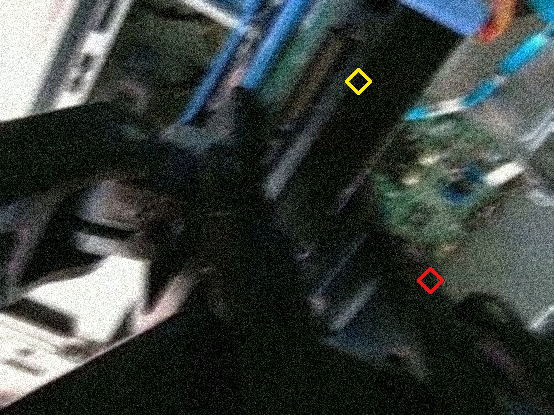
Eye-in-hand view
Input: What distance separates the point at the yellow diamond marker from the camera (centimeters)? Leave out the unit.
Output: 13.1
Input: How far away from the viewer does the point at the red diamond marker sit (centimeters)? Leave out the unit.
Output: 12.4
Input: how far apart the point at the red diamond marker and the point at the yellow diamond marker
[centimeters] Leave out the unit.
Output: 4.4
